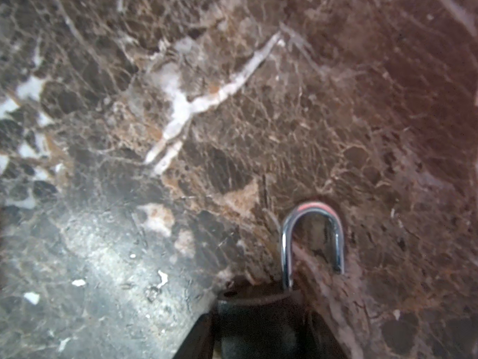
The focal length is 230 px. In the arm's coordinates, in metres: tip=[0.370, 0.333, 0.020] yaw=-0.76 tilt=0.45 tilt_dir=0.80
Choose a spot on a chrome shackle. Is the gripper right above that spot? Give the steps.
Chrome shackle: at (312, 208)
Where the gripper would land: (254, 325)
Error right in the image: about 0.024 m
Error up in the image: about 0.043 m
Image right, in the arm's axes = (cos(yaw), sin(yaw)) = (cos(-0.76), sin(-0.76)) = (0.725, -0.689)
Image up, in the arm's axes = (-sin(yaw), cos(yaw)) = (0.689, 0.725)
Move = error right * image right + error up * image up = 0.024 * (0.725, -0.689) + 0.043 * (0.689, 0.725) = (0.047, 0.015) m
Target = tip + move = (0.370, 0.333) + (0.047, 0.015) = (0.417, 0.348) m
Distance to move = sqrt(0.047^2 + 0.015^2) = 0.049 m
Lined up (within 0.02 m)? 0.049 >= 0.02, so no
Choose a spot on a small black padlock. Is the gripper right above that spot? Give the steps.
Small black padlock: at (260, 336)
Where the gripper would land: (254, 325)
Error right in the image: about 0.002 m
Error up in the image: about 0.001 m
Image right, in the arm's axes = (cos(yaw), sin(yaw)) = (cos(-0.76), sin(-0.76)) = (0.725, -0.689)
Image up, in the arm's axes = (-sin(yaw), cos(yaw)) = (0.689, 0.725)
Move = error right * image right + error up * image up = 0.002 * (0.725, -0.689) + 0.001 * (0.689, 0.725) = (0.002, -0.001) m
Target = tip + move = (0.370, 0.333) + (0.002, -0.001) = (0.372, 0.332) m
Distance to move = sqrt(0.002^2 + (-0.001)^2) = 0.002 m
Lined up (within 0.02 m)? 0.002 < 0.02, so yes
